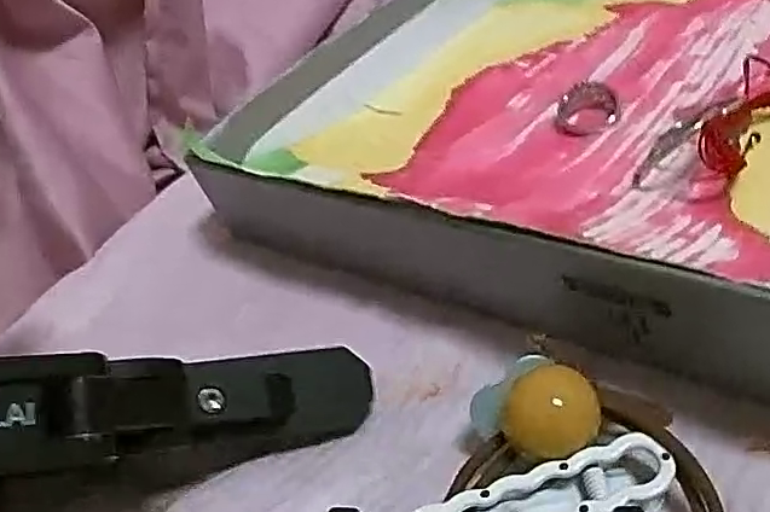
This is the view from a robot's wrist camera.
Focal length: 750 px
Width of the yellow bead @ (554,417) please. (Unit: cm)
1.8

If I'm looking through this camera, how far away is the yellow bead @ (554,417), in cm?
13.0

